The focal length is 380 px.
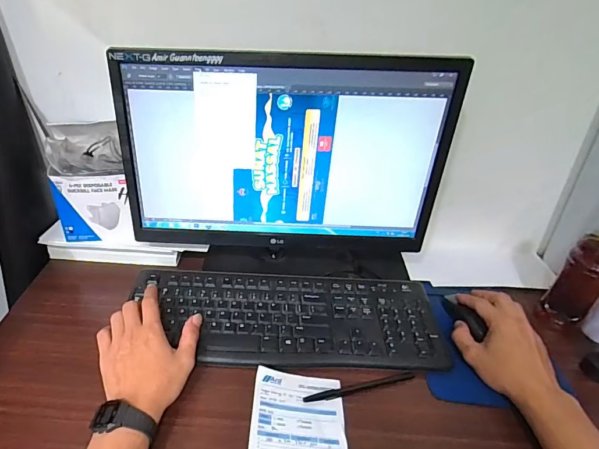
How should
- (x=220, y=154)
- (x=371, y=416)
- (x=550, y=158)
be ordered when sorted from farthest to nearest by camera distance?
(x=550, y=158), (x=220, y=154), (x=371, y=416)

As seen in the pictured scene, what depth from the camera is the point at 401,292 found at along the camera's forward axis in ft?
1.968

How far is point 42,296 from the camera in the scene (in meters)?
0.536

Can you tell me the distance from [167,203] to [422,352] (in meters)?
0.404

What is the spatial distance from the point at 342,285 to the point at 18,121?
563mm

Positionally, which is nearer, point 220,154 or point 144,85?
point 144,85

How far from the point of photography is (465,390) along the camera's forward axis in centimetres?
49.3

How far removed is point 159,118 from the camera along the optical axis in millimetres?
484

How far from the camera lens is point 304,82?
1.567 ft

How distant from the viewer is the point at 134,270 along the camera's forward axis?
1.959 ft

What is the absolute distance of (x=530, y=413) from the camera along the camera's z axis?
1.483 feet

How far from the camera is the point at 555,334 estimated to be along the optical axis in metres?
0.609

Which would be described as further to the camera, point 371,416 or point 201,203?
point 201,203

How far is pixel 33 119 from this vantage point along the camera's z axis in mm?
555

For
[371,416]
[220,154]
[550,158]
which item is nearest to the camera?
[371,416]

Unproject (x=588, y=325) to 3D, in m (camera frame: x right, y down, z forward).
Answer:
(0.405, 0.145, 0.600)

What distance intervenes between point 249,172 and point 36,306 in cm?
37.3

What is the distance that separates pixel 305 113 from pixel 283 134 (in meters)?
0.038

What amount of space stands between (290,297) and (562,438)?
33.0 cm

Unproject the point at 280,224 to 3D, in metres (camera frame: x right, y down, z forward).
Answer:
(-0.031, 0.001, 0.570)

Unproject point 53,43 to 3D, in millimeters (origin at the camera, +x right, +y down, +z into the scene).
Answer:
(-364, -268, 526)

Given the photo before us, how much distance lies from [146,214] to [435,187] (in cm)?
41.4
